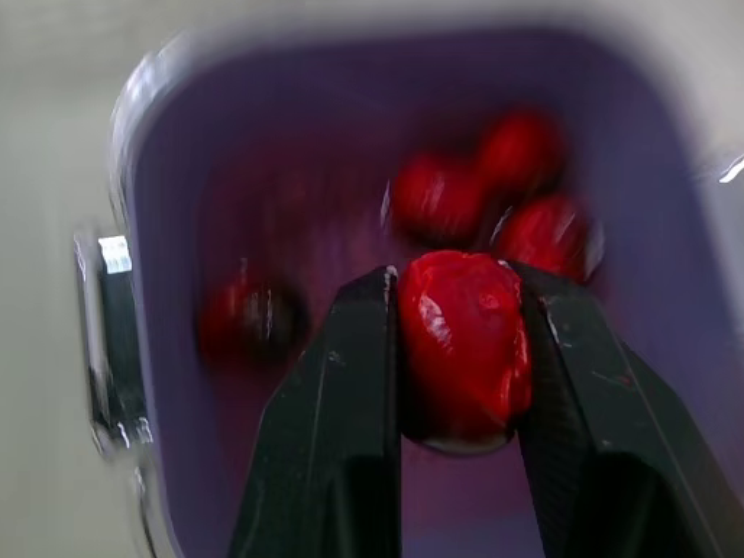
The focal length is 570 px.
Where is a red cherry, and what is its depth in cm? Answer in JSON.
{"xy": [466, 354], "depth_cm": 7.2}
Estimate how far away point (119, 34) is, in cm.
22.2
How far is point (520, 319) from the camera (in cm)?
7.7
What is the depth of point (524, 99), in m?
0.176
